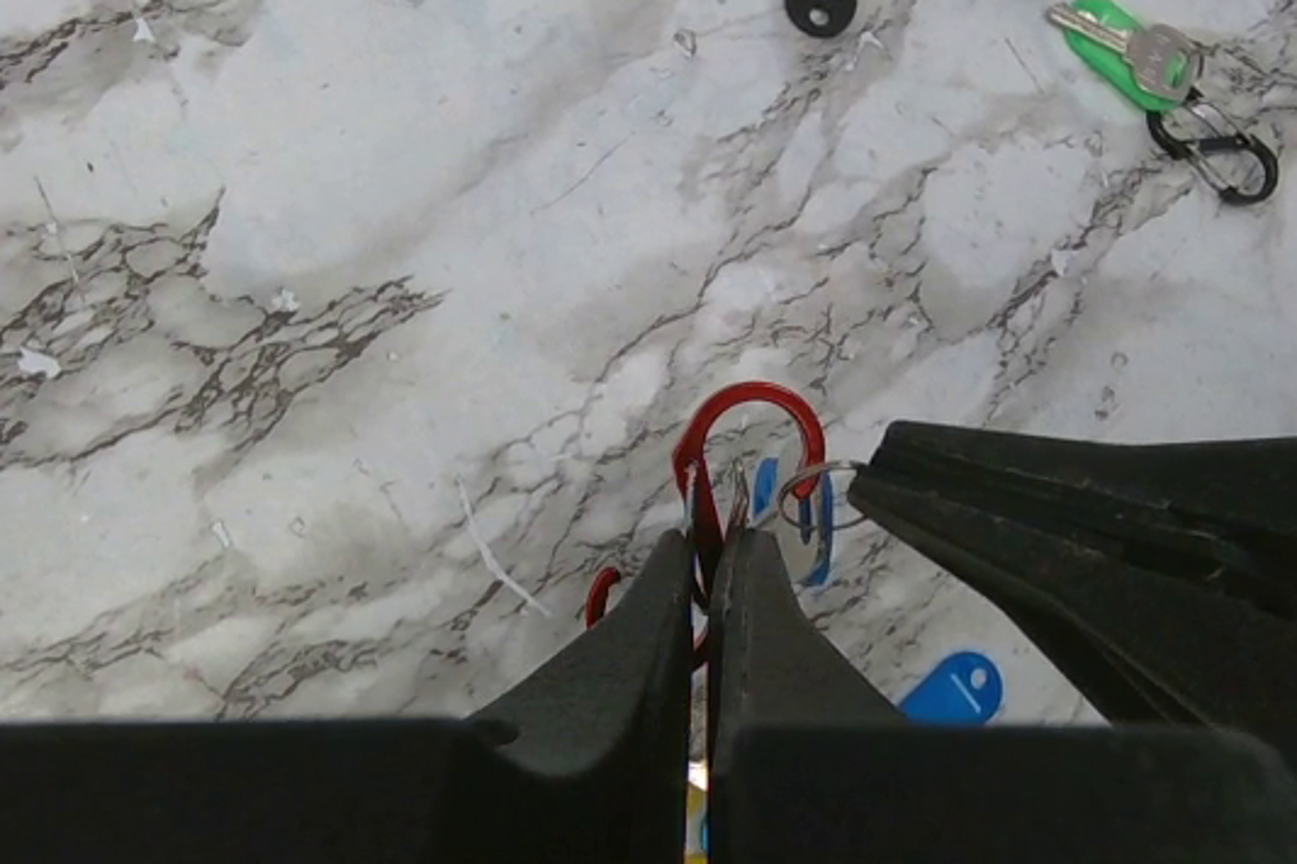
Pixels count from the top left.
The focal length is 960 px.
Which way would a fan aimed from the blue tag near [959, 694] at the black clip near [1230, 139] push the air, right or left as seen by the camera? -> Right.
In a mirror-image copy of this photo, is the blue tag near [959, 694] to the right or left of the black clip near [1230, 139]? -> Right.
